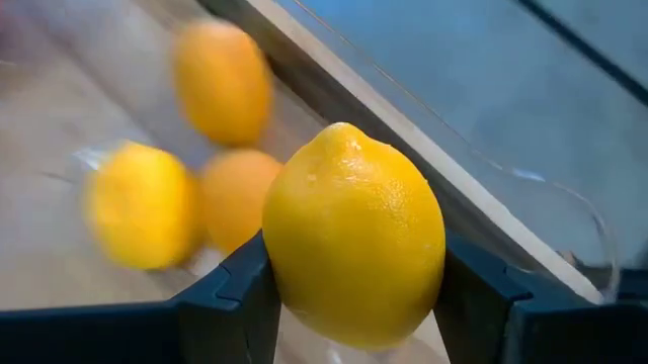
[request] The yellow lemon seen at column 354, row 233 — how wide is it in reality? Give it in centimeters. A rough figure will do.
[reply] About 5 centimeters.
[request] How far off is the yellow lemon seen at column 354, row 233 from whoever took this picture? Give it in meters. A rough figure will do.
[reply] About 0.08 meters.
